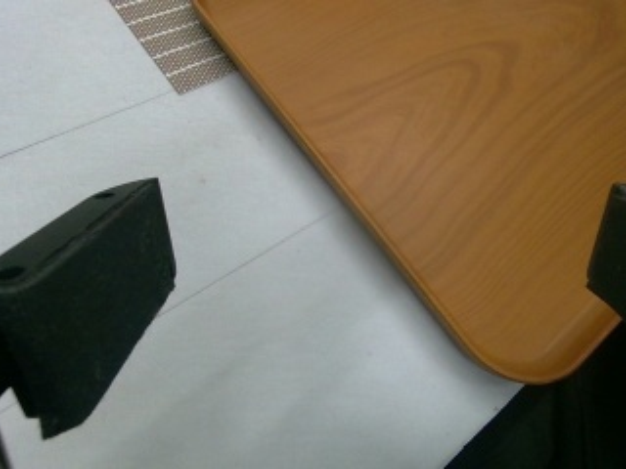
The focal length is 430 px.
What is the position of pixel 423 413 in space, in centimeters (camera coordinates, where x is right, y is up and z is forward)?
(4.2, -6.8, 15.8)

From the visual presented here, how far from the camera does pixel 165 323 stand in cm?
16.3

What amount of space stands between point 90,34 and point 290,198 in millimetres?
129

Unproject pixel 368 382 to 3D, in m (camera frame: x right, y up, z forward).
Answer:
(0.022, -0.057, 0.161)

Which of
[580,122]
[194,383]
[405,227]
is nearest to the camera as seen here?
[194,383]

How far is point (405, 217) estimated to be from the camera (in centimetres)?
18.9

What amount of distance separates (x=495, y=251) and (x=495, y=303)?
25 mm

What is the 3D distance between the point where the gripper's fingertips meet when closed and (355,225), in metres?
0.082

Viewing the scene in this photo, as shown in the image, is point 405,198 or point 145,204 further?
point 405,198

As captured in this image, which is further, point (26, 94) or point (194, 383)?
point (26, 94)

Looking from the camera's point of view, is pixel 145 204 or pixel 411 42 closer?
pixel 145 204

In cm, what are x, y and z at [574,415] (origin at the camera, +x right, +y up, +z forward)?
(10.4, -7.2, 16.0)

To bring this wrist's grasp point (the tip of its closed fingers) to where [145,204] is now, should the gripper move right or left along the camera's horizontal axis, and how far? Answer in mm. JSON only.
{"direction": "left", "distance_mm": 46}

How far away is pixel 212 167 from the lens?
0.192 m

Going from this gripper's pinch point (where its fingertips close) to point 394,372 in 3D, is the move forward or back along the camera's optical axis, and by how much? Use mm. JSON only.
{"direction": "forward", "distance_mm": 57}

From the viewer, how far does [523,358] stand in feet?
0.549

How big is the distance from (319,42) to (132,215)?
182mm

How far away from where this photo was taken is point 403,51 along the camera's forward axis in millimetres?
230

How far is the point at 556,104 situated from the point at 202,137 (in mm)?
192

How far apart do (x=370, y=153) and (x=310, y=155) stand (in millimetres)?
30

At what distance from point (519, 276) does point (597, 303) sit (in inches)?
1.48

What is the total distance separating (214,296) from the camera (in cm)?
16.9

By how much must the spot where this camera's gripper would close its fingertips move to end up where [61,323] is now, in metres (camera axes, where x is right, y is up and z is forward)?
(-0.050, -0.017, -0.043)

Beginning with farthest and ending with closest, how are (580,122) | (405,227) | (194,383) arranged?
(580,122), (405,227), (194,383)

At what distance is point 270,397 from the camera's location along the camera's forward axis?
0.156 meters

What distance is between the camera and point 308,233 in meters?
0.184

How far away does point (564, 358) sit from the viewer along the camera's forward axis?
16.5 cm
